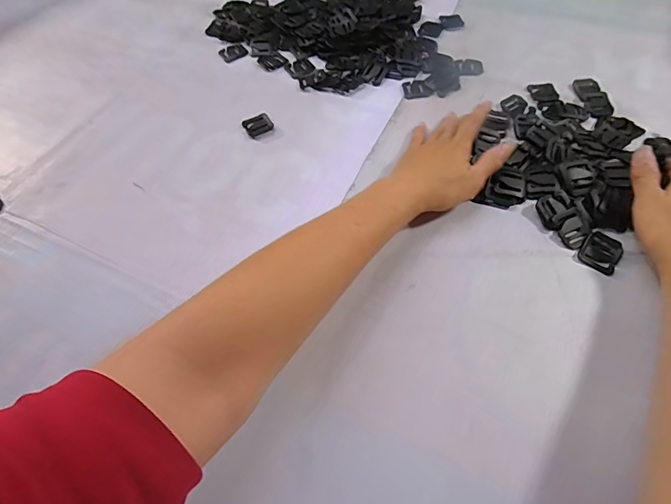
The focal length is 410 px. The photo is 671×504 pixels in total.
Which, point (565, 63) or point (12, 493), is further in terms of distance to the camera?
point (565, 63)

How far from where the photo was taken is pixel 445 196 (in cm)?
34.4

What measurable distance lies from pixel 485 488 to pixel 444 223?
0.702ft

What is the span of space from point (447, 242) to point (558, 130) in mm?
192

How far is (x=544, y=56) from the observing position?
0.501 metres

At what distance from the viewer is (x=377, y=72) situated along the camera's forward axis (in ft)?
1.636

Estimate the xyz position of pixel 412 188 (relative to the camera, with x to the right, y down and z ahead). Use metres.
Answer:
(0.062, -0.051, 0.321)

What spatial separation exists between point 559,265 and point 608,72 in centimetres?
29.9

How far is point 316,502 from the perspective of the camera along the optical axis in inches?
10.36

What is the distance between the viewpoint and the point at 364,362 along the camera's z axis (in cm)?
30.8

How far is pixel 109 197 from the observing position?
1.371 ft

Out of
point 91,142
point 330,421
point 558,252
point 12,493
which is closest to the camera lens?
point 12,493

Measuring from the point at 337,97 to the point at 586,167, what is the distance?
0.938 feet

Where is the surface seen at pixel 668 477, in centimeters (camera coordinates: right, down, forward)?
(16.5, 11.1, 19.3)

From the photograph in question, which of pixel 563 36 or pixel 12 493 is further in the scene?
pixel 563 36

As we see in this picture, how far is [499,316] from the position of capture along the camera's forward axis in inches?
12.63

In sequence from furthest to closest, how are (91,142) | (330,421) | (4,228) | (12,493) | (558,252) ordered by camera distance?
(91,142), (4,228), (558,252), (330,421), (12,493)

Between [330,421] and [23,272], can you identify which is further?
[23,272]

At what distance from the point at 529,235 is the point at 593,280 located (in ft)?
0.210

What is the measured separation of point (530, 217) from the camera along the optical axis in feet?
1.221

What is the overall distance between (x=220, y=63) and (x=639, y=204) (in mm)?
505

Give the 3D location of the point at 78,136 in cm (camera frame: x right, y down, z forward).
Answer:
(-29.7, -13.4, 48.6)

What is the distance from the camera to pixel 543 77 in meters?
0.475
